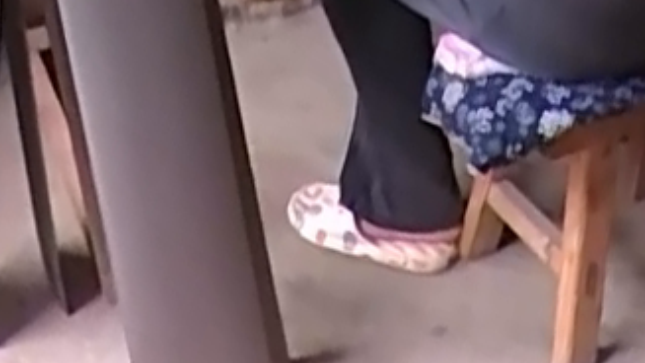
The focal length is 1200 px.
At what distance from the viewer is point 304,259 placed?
160.3cm

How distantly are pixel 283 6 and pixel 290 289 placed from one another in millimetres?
640

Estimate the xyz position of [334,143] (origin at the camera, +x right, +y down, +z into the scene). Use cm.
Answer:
(1.7, -5.6, 172.8)

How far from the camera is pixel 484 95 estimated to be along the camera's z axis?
122.1cm

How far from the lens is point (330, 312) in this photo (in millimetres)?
1524

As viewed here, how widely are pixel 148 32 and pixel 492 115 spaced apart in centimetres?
40.5

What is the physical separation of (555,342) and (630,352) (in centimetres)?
10.2

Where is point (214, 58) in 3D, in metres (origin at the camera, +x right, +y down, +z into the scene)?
(-0.124, -0.141, 1.371)

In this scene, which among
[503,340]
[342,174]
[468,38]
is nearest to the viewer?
[468,38]

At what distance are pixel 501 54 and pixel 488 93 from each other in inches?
2.31

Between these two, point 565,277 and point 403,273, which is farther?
point 403,273

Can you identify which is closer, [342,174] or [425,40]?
[425,40]

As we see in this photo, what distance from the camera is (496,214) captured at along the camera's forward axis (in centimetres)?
146.0

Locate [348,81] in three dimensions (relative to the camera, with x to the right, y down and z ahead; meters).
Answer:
(0.036, -0.139, 1.674)

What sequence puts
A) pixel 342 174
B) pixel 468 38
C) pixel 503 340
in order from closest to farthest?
pixel 468 38, pixel 503 340, pixel 342 174

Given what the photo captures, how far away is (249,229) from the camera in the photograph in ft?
4.672

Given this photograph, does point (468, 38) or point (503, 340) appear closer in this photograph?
point (468, 38)

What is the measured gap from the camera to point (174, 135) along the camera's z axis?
54.43 inches

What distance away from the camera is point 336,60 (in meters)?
1.684

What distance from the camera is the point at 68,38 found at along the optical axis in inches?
51.26

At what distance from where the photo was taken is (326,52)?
5.659ft

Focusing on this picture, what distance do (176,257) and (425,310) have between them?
318 millimetres

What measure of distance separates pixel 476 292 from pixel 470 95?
12.64 inches
